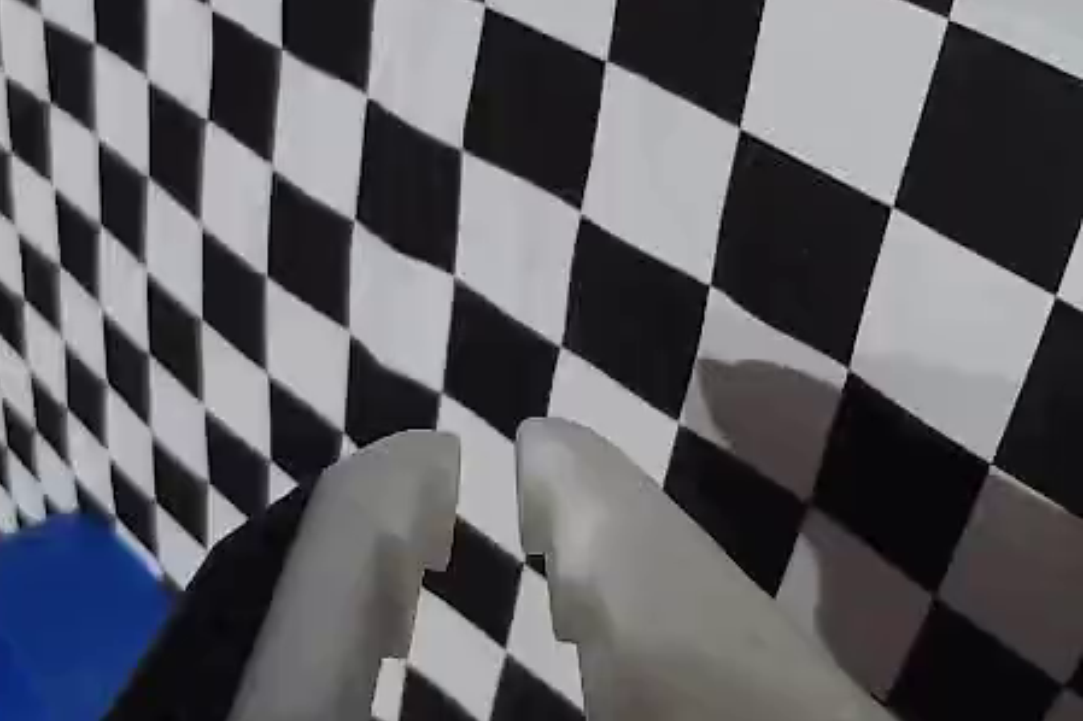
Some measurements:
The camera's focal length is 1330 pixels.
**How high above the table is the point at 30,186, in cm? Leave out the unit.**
0.0

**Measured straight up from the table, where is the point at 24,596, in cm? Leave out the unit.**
3.0

